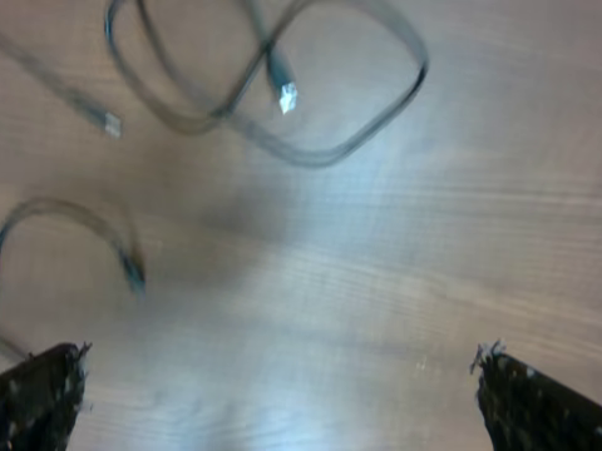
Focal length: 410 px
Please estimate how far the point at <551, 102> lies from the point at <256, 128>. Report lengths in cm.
27.3 cm
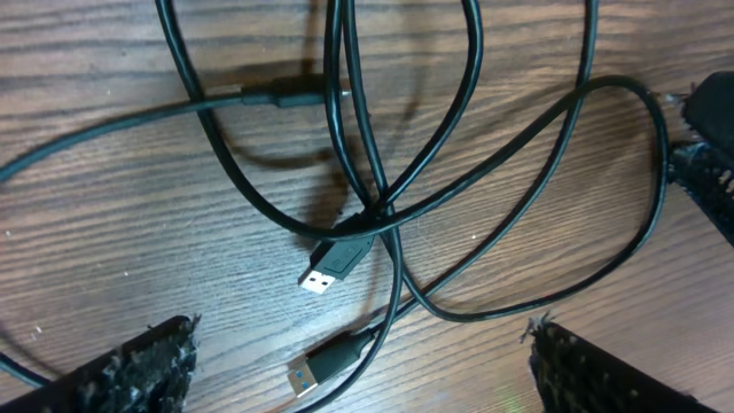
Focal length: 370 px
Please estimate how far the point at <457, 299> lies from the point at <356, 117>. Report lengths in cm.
11.8 cm
